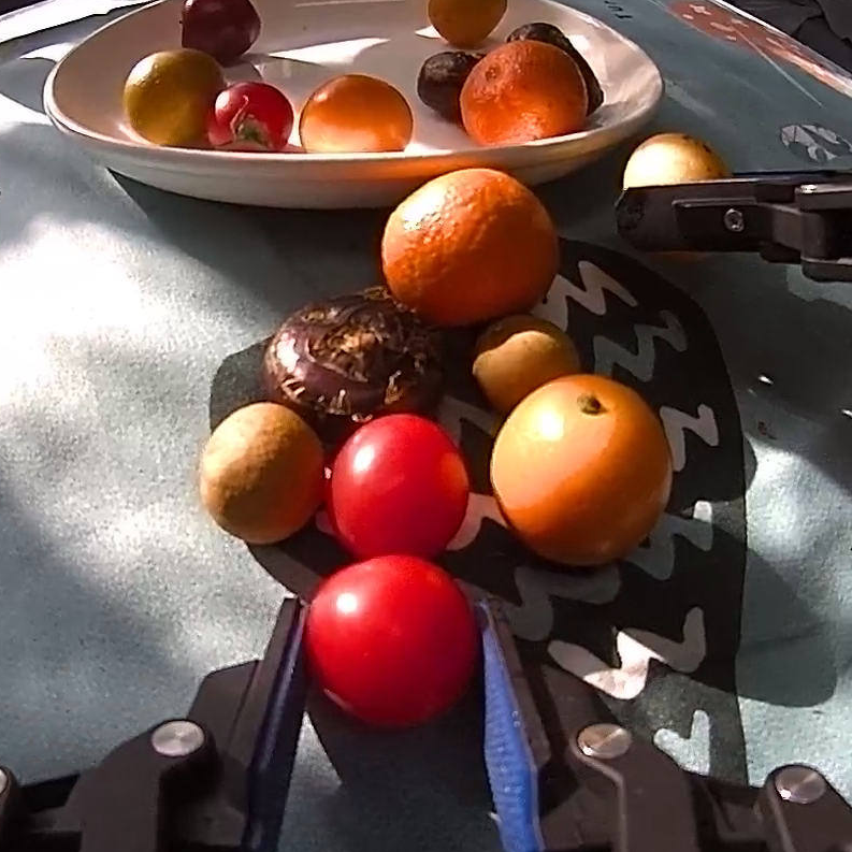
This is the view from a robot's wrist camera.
**Next: the red tomato at (x=390, y=631) or the dark brown fruit at (x=348, y=359), which is closer to the camera?**
the red tomato

**how wide the red tomato at (x=390, y=631) is?**
29 mm

**Guess how far the white plate is from the lens.**
306 mm

